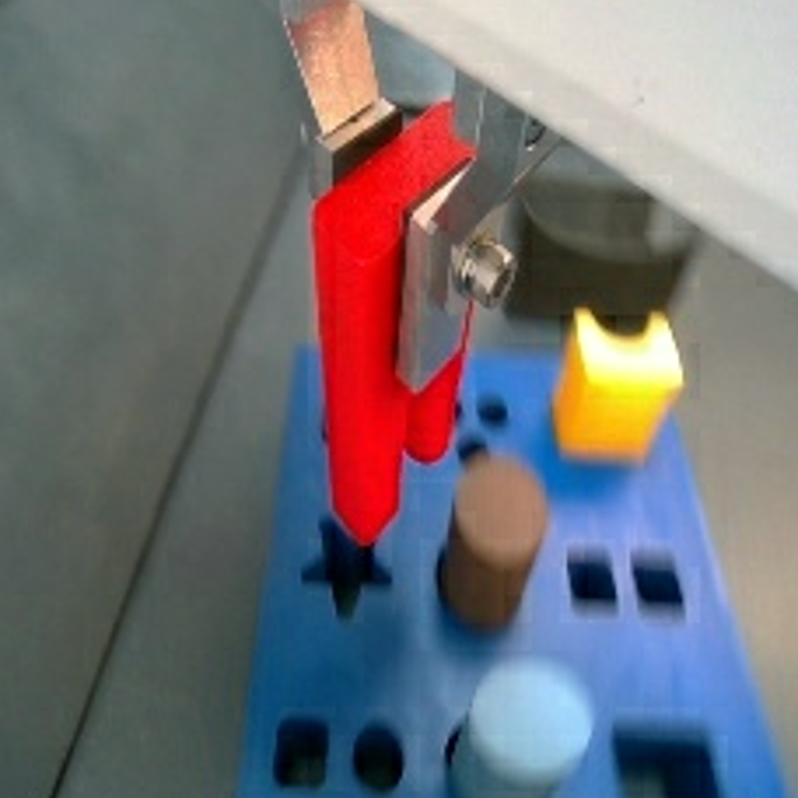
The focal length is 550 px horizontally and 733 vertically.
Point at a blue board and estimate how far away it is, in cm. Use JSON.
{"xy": [362, 680], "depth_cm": 24.9}
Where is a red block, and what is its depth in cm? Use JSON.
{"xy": [358, 225], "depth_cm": 12.1}
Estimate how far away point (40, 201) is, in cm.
33.2
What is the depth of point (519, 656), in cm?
25.4
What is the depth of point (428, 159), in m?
0.13
